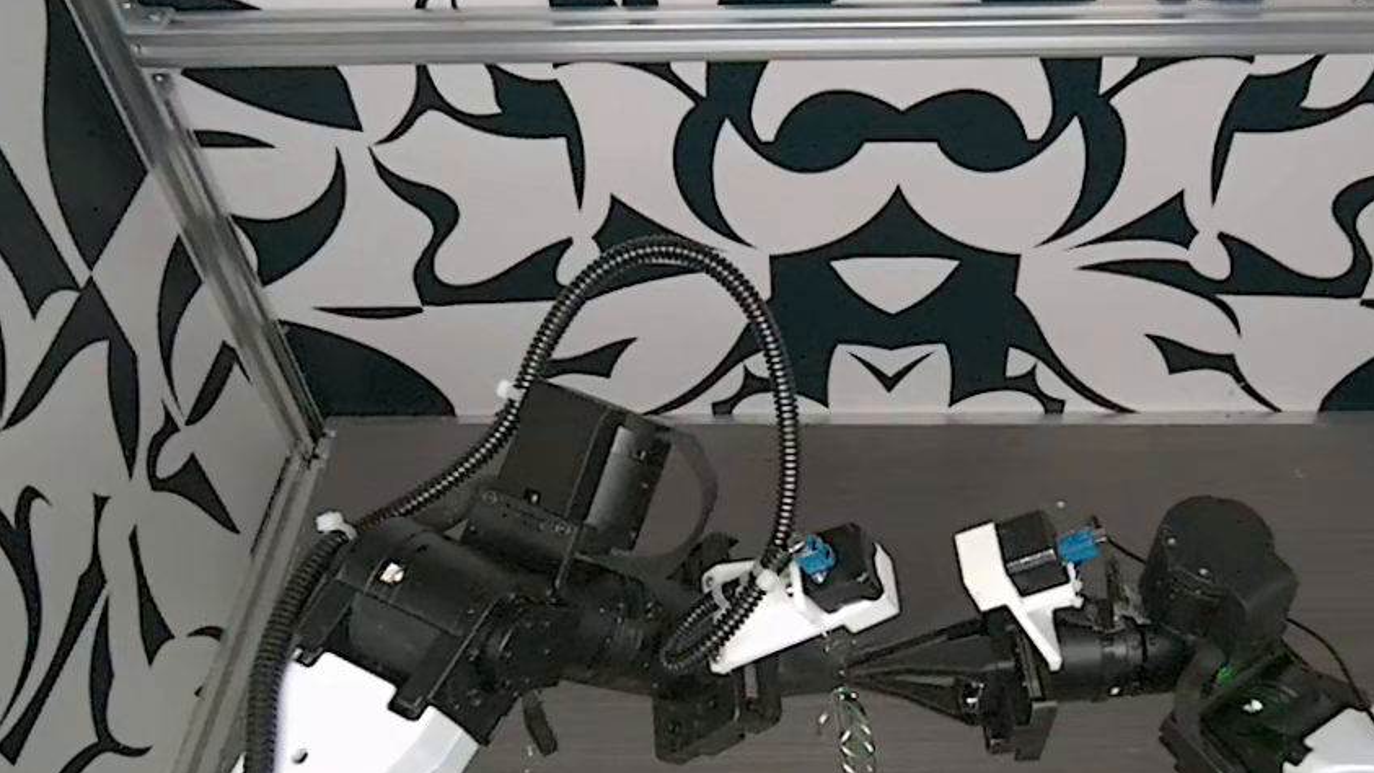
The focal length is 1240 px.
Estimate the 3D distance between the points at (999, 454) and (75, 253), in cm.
81.9
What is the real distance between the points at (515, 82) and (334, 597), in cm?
66.2
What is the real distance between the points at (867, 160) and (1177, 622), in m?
0.584
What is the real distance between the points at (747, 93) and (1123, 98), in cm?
30.9
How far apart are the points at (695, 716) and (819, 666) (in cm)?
7.9
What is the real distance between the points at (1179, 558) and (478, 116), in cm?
72.0
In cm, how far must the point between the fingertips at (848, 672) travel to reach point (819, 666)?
3.3
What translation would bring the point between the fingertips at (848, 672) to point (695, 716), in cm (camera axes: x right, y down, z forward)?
-7.4, 1.3, -7.7
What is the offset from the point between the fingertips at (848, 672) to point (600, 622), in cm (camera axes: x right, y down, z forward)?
-11.0, -3.5, -12.2
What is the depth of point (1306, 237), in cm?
111.6
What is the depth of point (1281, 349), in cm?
121.0
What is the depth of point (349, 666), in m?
0.450
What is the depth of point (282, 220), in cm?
109.4
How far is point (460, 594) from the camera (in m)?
0.456
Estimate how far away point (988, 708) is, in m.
0.660
